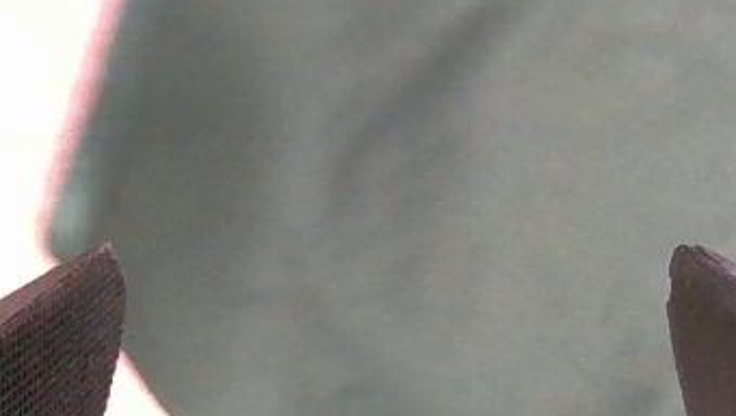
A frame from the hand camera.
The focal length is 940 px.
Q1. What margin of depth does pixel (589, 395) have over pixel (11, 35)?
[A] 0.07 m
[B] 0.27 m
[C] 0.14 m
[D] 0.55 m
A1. A

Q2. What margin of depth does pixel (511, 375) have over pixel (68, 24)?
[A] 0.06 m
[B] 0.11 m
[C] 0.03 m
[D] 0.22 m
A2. A

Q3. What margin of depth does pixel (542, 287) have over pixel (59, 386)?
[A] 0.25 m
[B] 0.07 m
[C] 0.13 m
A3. C

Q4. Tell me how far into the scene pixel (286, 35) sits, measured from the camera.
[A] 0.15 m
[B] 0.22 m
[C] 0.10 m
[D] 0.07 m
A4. B

